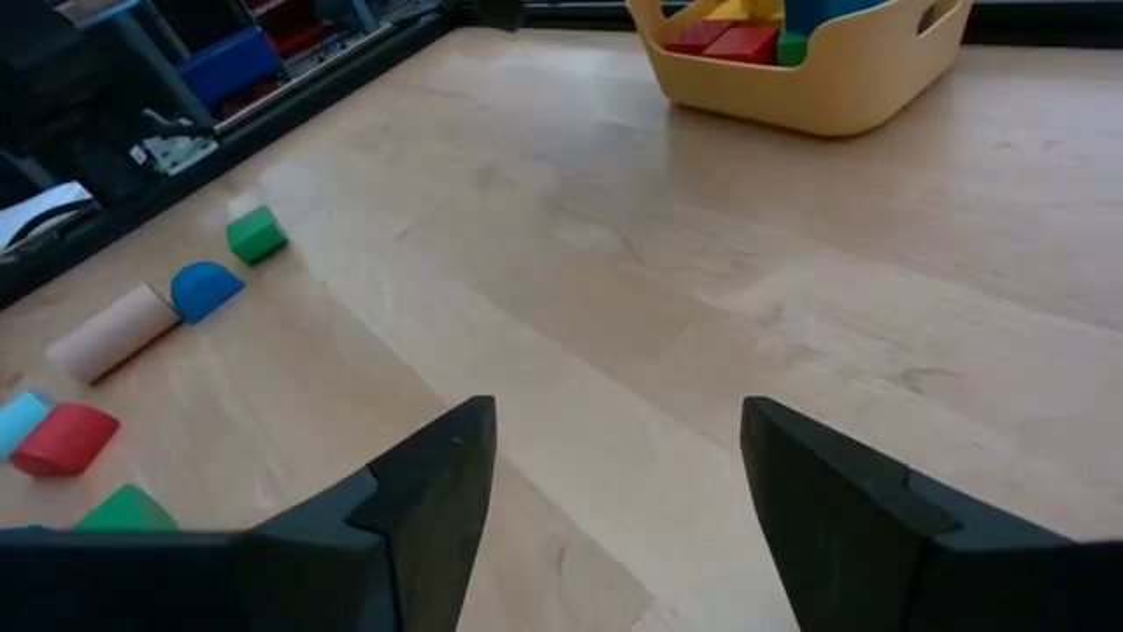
In the image, should the plain wood cylinder move up or down to reach the small green cube at pixel (255, 237)? -> up
Is the 40 mm opening of the gripper wide enough for the plain wood cylinder? -> yep
Is the small green cube at pixel (255, 237) less broad than 77 mm? -> yep
To sit in the horizontal centre of the image, should the plain wood cylinder move right or left? -> right
